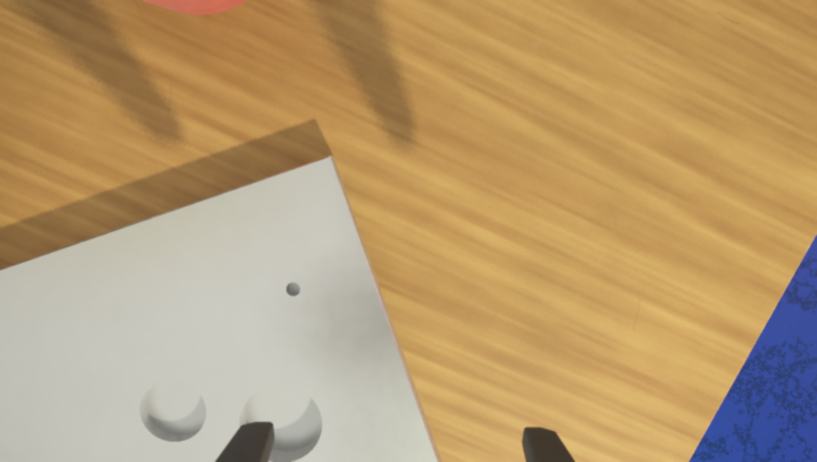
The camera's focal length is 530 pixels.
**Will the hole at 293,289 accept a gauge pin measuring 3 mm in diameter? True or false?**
true

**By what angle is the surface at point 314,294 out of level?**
0°

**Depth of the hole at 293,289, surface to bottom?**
4 mm

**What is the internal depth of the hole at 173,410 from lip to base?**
4 mm

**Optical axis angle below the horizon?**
82°

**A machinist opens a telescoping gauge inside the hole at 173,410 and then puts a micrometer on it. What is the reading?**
22 mm

